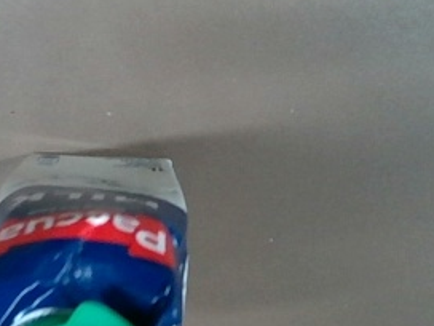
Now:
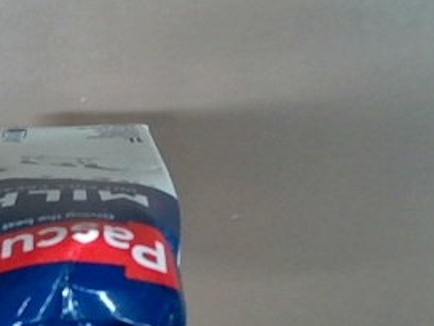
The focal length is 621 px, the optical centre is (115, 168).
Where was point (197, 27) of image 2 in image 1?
[232, 38]
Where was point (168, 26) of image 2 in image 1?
[201, 36]
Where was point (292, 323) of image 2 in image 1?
out of view
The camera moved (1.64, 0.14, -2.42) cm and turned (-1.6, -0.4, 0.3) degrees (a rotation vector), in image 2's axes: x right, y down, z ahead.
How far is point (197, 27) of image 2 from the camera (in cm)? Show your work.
Same point in image 1: (232, 38)
Lens distortion: small
With the camera's turn undone = (232, 38) rotated by (1.6, 0.4, -0.3) degrees = (237, 19)
Parallax in x = 237 - 197 = 40 px
Pixels from centre = 237 - 115 = 122 px
Depth = (focal length * move right - pixels from centre * move ahead) / parallax = (621 * 1.64 - 122 * (-2.42)) / 40 = (1018.44 - (-295.24)) / 40 = 1313.68 / 40 = 32.8 cm
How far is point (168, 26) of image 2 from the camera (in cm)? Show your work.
Same point in image 1: (201, 36)
Lens distortion: small
With the camera's turn undone = (201, 36) rotated by (1.6, 0.4, -0.3) degrees = (205, 17)
Parallax in x = 205 - 168 = 37 px
Pixels from centre = 205 - 115 = 90 px
Depth = (focal length * move right - pixels from centre * move ahead) / parallax = (621 * 1.64 - 90 * (-2.42)) / 37 = (1018.44 - (-217.8)) / 37 = 1236.24 / 37 = 33.4 cm
